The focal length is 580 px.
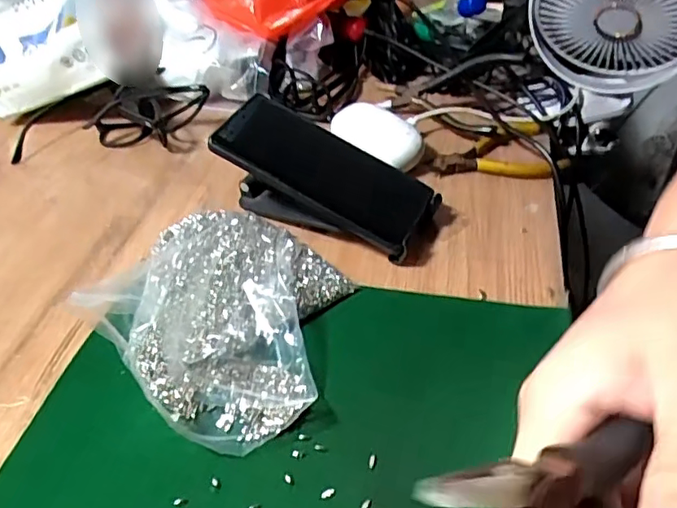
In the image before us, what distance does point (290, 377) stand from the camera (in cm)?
34.4

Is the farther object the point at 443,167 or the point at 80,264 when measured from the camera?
the point at 443,167

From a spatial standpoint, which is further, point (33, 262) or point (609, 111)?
point (609, 111)

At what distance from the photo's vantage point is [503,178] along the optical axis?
0.495 metres

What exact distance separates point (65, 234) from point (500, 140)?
1.276ft

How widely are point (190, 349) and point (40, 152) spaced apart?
336mm

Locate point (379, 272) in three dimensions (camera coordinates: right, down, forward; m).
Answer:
(0.030, 0.013, 0.423)

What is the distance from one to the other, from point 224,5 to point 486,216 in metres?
0.376

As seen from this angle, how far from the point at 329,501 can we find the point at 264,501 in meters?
0.034

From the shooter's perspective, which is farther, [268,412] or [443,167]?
[443,167]

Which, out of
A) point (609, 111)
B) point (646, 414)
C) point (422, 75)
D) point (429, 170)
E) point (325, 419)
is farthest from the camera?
point (422, 75)

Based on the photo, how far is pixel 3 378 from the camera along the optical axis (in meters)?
0.367

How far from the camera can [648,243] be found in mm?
187

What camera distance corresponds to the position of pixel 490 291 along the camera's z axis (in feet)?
1.305

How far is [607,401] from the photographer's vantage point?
15.8 cm

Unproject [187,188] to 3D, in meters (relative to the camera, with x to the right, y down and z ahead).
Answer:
(-0.134, -0.058, 0.511)

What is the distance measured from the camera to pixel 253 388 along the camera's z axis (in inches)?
13.46

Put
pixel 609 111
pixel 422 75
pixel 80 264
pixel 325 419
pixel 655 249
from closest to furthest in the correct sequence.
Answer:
pixel 655 249 → pixel 325 419 → pixel 80 264 → pixel 609 111 → pixel 422 75

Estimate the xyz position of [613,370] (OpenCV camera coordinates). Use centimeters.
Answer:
(7.6, 3.2, 16.0)

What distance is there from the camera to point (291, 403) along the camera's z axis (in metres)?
0.333

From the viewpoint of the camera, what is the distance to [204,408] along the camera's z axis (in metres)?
0.338

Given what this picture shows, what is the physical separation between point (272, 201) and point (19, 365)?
0.695 feet

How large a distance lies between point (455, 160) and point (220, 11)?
325 millimetres
